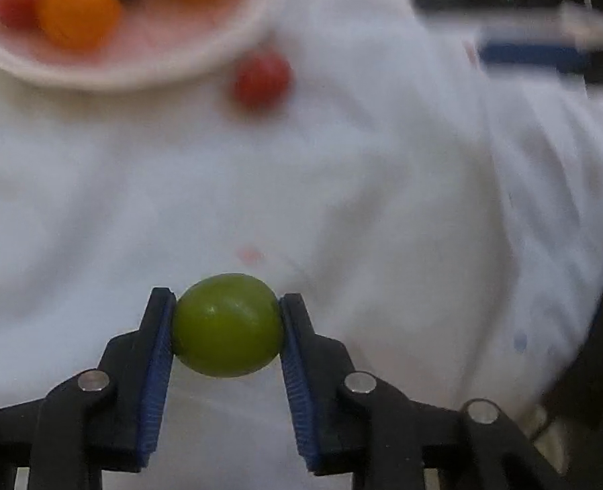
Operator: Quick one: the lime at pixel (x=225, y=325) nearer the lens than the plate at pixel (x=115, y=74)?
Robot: Yes
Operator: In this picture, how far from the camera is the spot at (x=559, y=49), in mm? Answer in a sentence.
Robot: The range from the camera to the spot at (x=559, y=49) is 154 mm.
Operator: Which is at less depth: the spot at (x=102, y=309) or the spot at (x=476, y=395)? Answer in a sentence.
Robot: Of the spot at (x=476, y=395) and the spot at (x=102, y=309), the one nearer the lens is the spot at (x=102, y=309).
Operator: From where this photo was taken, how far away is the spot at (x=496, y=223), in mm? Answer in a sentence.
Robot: The distance from the camera to the spot at (x=496, y=223) is 220 mm.
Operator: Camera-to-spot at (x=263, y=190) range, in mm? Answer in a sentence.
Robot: In this image, the depth of the spot at (x=263, y=190) is roughly 190 mm.
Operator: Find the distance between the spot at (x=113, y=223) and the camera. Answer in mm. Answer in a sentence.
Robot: The spot at (x=113, y=223) lies at roughly 165 mm from the camera.
